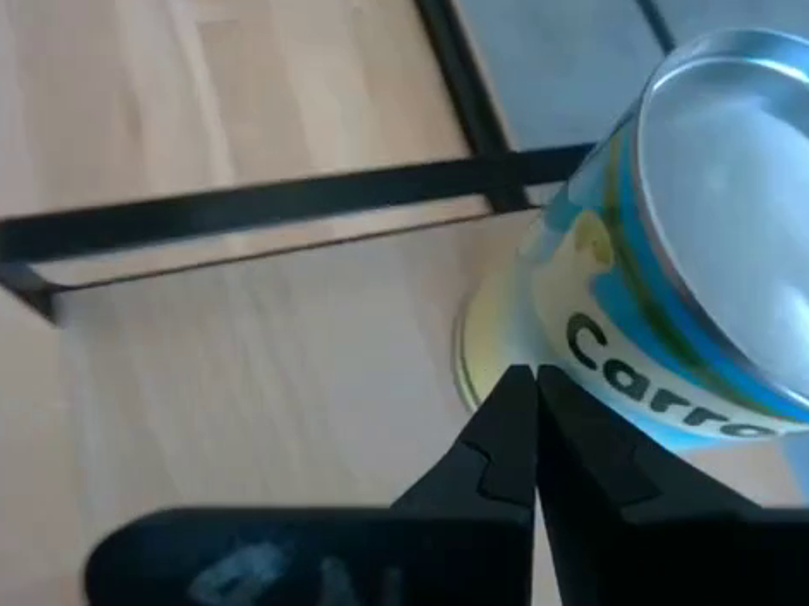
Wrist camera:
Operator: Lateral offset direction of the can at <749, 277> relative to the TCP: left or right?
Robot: right
